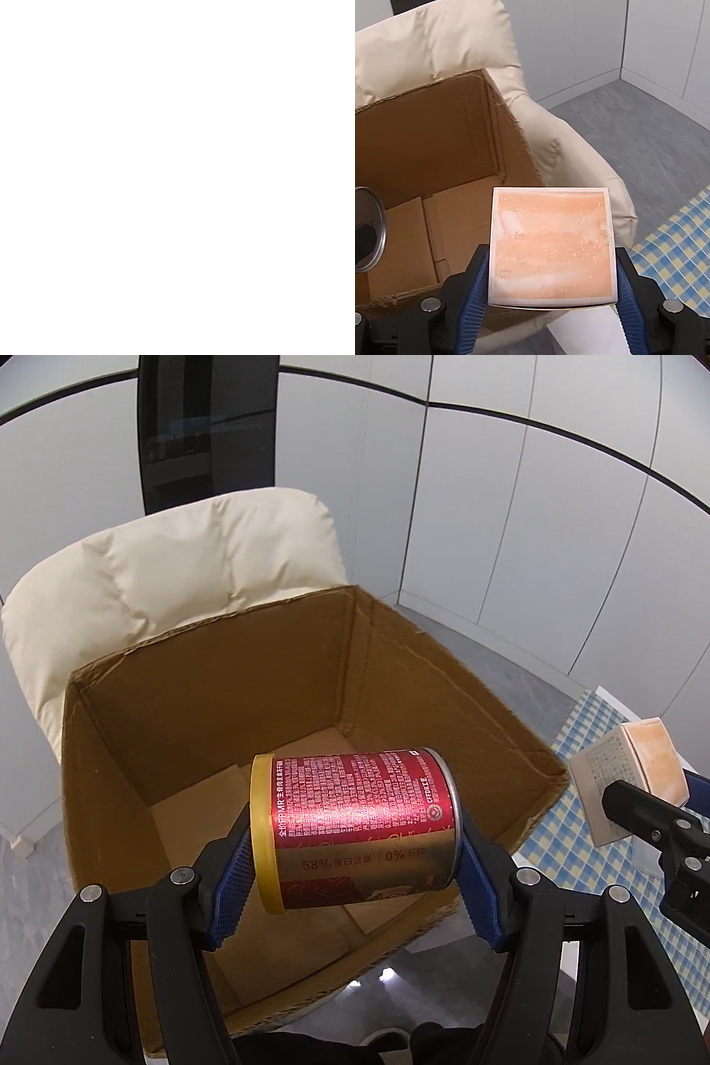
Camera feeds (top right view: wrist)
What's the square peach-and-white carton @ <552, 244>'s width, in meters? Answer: Close to 0.049 meters.
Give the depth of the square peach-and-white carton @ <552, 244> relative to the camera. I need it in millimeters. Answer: Depth: 105 millimeters.
